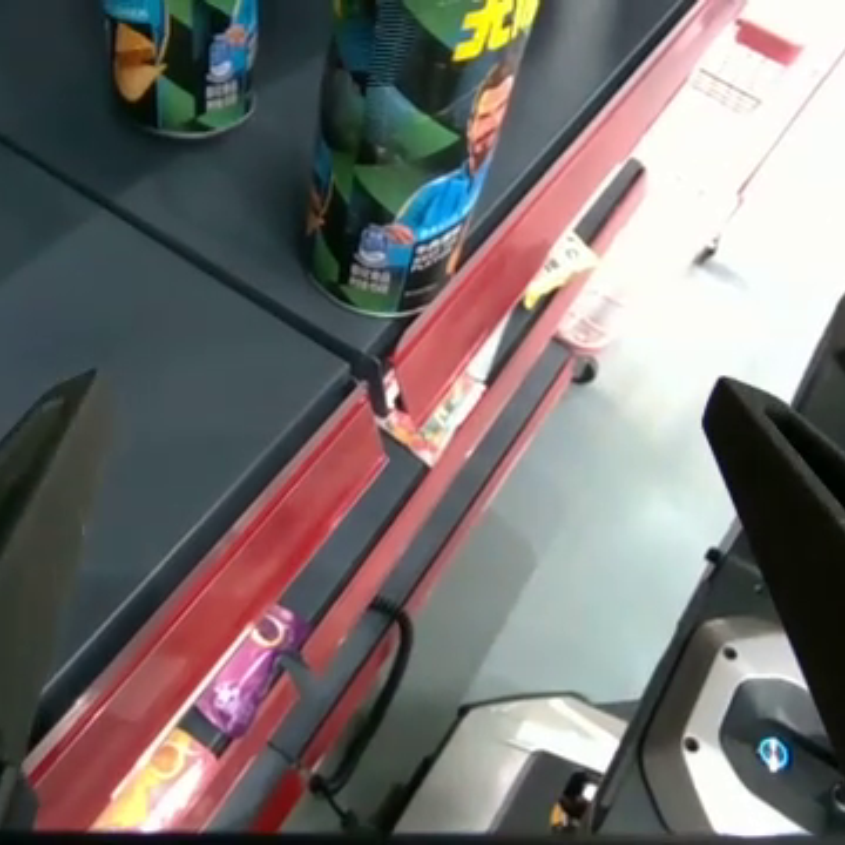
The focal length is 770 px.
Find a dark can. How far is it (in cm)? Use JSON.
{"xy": [421, 57], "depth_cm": 23.1}
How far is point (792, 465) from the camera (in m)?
0.103
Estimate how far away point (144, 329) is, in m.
0.304
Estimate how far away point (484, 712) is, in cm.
96.6
